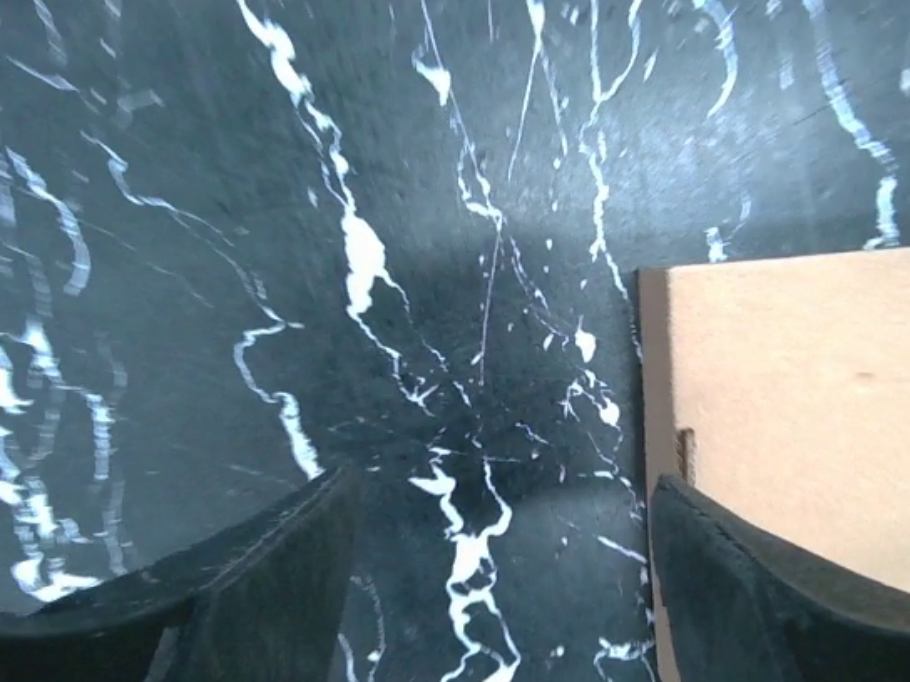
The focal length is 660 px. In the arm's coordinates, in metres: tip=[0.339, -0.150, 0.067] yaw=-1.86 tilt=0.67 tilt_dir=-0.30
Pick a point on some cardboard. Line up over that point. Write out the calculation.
Cardboard: at (858, 400)
Where the gripper would land: (503, 432)
Error right in the picture ≈ 0.090 m
Error up in the picture ≈ 0.017 m
Picture right, in the arm's axes = (cos(yaw), sin(yaw)) = (cos(-1.86), sin(-1.86)) = (-0.285, -0.958)
Picture up, in the arm's axes = (-sin(yaw), cos(yaw)) = (0.958, -0.285)
Move = error right × picture right + error up × picture up = 0.090 × (-0.285, -0.958) + 0.017 × (0.958, -0.285) = (-0.009, -0.091) m
New position = tip + move = (0.339, -0.150) + (-0.009, -0.091) = (0.330, -0.241) m
Distance to move = √((-0.009)² + (-0.091)²) = 0.091 m
Lined up before the move (within 0.02 m)? 0.091 ≥ 0.02, so no
